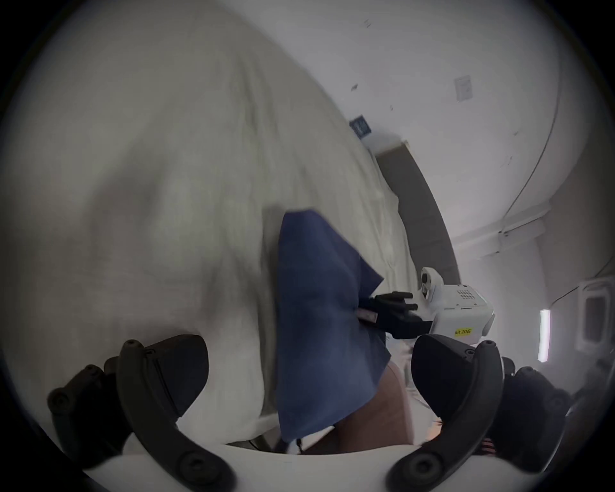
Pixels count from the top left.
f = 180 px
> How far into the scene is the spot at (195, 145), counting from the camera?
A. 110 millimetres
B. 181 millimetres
A. 110 millimetres
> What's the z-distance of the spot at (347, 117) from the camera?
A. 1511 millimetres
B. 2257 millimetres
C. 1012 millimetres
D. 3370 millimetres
C. 1012 millimetres
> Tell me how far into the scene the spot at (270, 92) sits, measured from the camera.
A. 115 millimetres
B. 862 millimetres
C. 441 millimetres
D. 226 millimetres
D. 226 millimetres
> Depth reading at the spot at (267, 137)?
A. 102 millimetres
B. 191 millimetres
B. 191 millimetres
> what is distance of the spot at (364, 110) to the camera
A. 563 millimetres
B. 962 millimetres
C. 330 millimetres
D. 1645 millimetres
B. 962 millimetres
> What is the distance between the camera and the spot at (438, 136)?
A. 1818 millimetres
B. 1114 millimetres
B. 1114 millimetres
